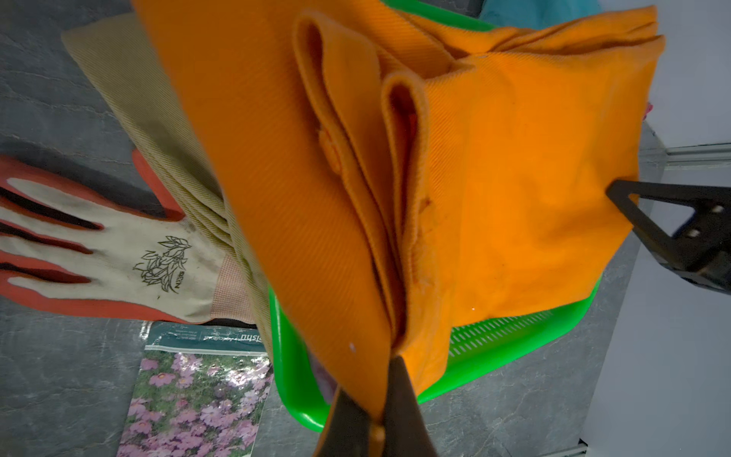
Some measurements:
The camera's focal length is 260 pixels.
Operator: If I drew a straight line from the spot at x=171, y=148 to the spot at x=605, y=330, how long would it be, in mm? Reply in plain English.
Robot: The real-world distance between the spot at x=171, y=148 and the spot at x=605, y=330 is approximately 875 mm.
Operator: How far from the camera would you say the spot at x=474, y=276 is, in mm? Reply in plain English.
Robot: Along the camera's viewing axis, the spot at x=474, y=276 is 208 mm out.
Operator: Depth order question: does the spot at x=224, y=437 come after the spot at x=93, y=313 going away from the camera? (yes/no)
Robot: yes
Operator: how far away is the spot at x=284, y=410 from the camera in this shot
(in mm) Reply in plain English.
Robot: From where the picture was taken, the spot at x=284, y=410 is about 281 mm away.
Operator: The spot at x=466, y=433 nearer to the lens than the spot at x=605, y=330? (yes/no)
Robot: yes
